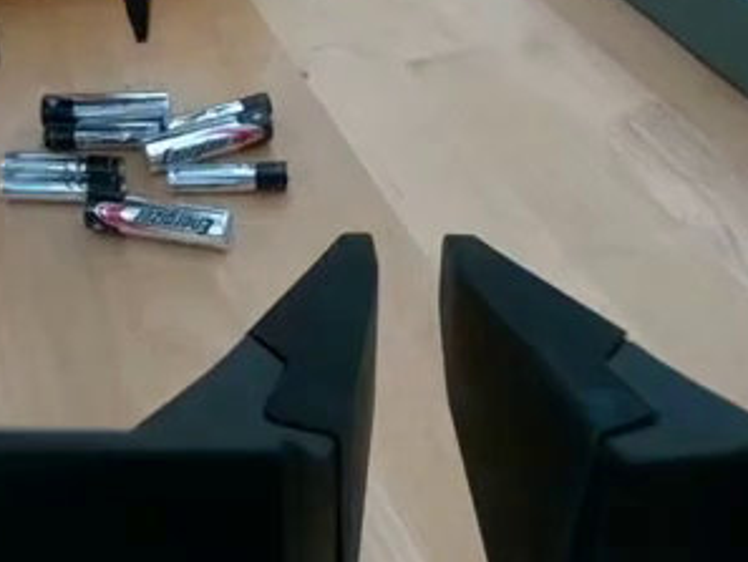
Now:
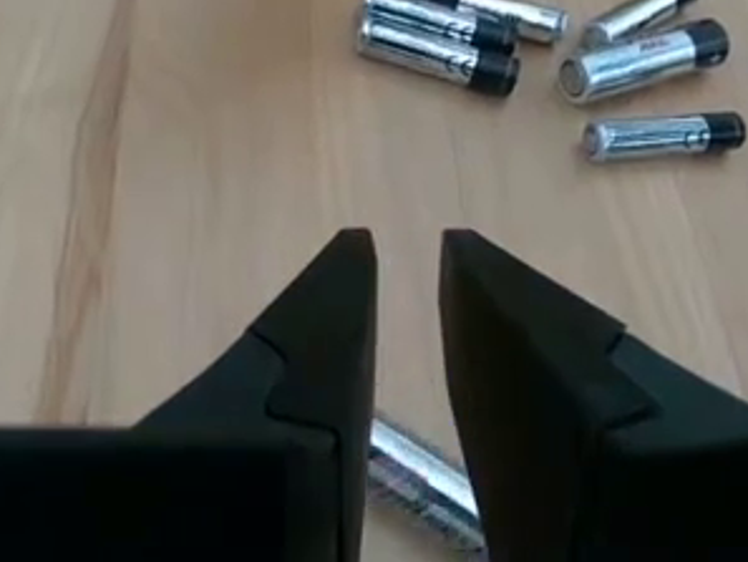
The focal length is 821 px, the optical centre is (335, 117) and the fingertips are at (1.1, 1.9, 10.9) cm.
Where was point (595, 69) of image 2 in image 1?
[171, 145]
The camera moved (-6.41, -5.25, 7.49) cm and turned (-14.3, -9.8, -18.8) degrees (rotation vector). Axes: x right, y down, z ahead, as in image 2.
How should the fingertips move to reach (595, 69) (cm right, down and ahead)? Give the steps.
Match in image 1: (171, 145)
Lens distortion: small
Without the rotation = (171, 145) rotated by (14.3, 9.8, 18.8) degrees = (343, -91)
Shift in x = 343 − 595 = -252 px
Pixels from centre = 343 − 335 = 8 px
Depth = (focal length × move right − pixels from centre × move ahead) / shift = (821 × (-6.41) − 8 × 7.49) / (-252) = (-5262.61 − 59.92) / (-252) = -5322.53 / (-252) = 21.1 cm
Right of the camera = (x − centre x) × depth / focal length = (595 − 335) × 21.1 / 821 = 6.7 cm
Down from the camera = (y − centre y) × depth / focal length = (69 − 117) × 21.1 / 821 = -1.2 cm
From the fingertips = (right, down, depth) − fingertips = (6.7, -1.2, 21.1) − (1.1, 1.9, 10.9) = (5.6, -3.1, 10.2) cm
Between the fingers? no
